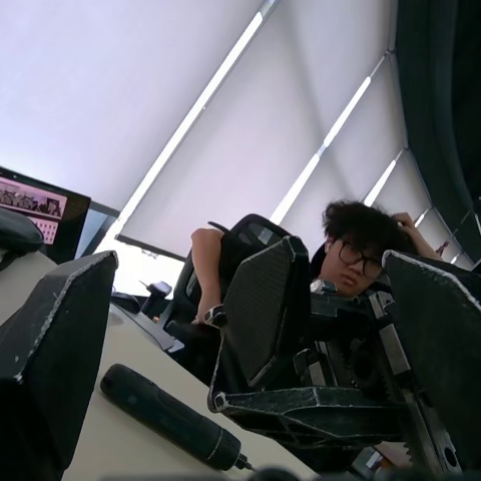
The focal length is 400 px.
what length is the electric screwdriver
About 7.8 inches.
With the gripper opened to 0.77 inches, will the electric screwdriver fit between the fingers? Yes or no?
No.
